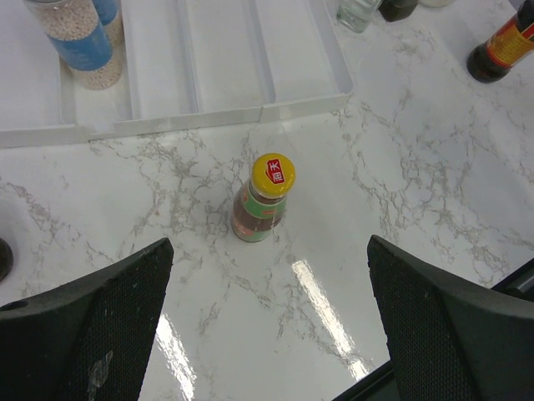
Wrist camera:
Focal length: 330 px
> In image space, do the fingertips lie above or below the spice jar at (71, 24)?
below
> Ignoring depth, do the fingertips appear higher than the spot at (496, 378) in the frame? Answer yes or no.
yes
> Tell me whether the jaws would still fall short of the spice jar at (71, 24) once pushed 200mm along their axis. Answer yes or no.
yes
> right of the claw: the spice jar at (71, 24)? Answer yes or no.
no
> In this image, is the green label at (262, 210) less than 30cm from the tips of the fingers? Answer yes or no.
yes
